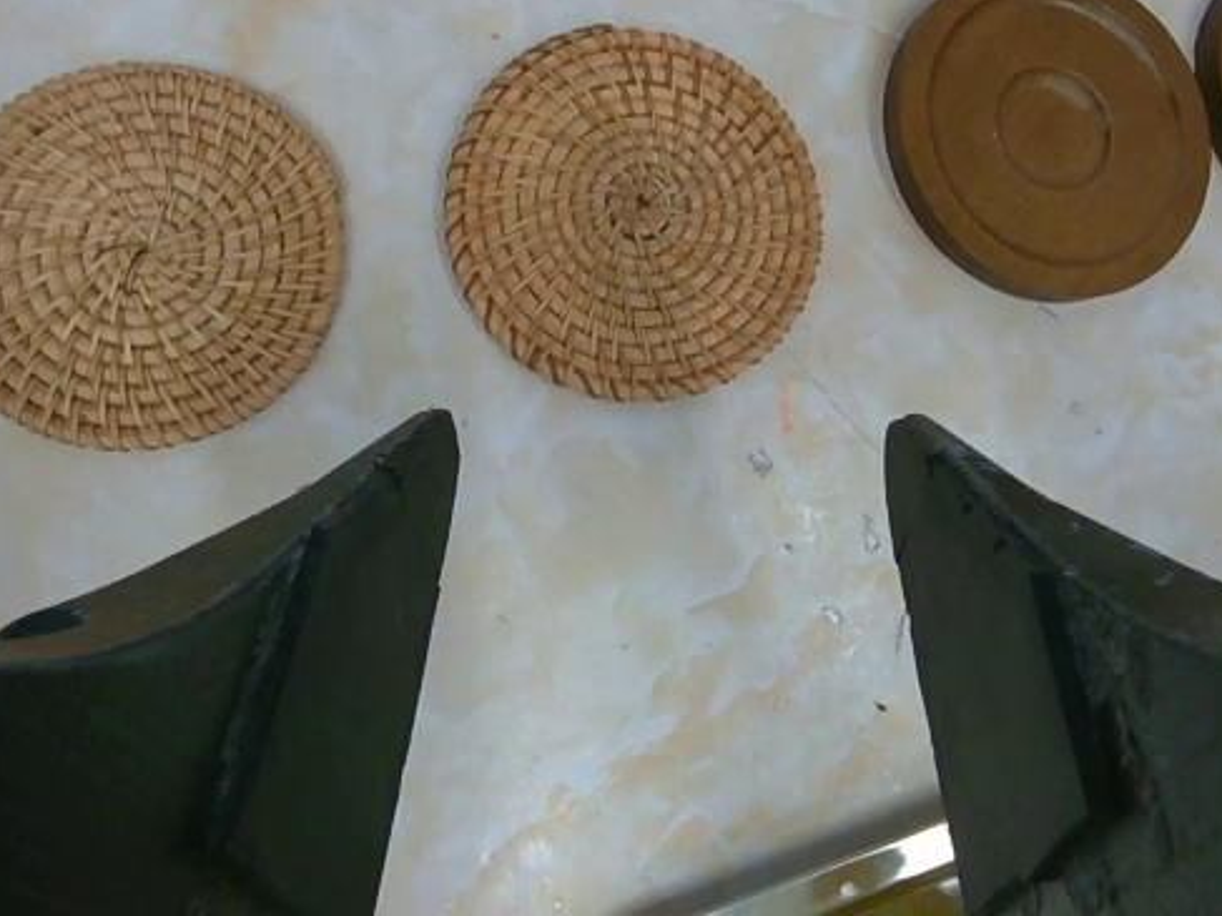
Before I pick it up, is the wooden coaster at (1045, 111) wider than 200 millimeters? Reply YES or NO.
Answer: NO.
Depth of the wooden coaster at (1045, 111) from the viewer (mm)? No need to be exact. Digits only.
Answer: 308
